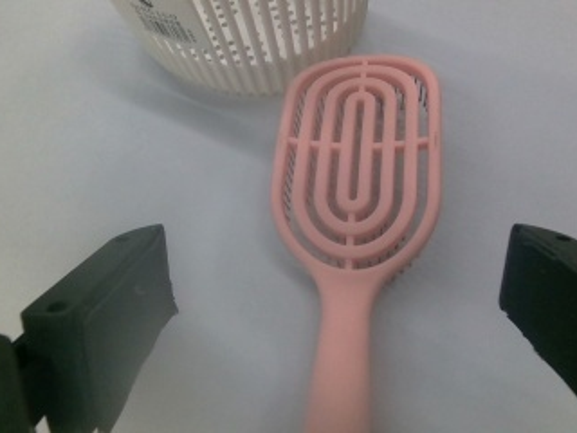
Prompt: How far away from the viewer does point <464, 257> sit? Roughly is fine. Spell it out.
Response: Eighteen centimetres

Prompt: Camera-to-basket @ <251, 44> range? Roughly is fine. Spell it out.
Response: Nineteen centimetres

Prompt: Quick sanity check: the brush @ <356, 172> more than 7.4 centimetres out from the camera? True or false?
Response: True

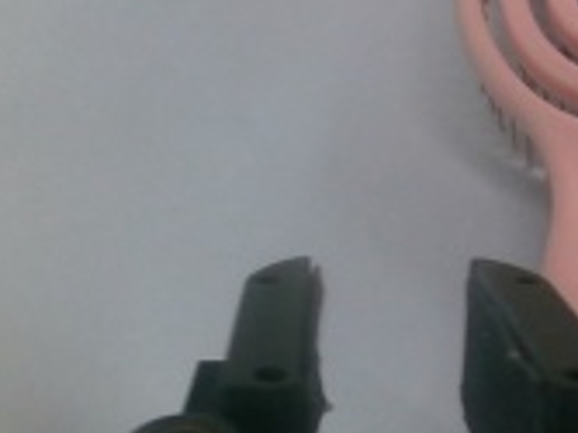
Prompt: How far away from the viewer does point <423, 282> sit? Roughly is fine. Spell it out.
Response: Seventeen centimetres

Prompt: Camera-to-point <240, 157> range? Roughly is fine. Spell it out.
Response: Twenty centimetres

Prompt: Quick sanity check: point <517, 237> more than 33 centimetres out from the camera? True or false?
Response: False

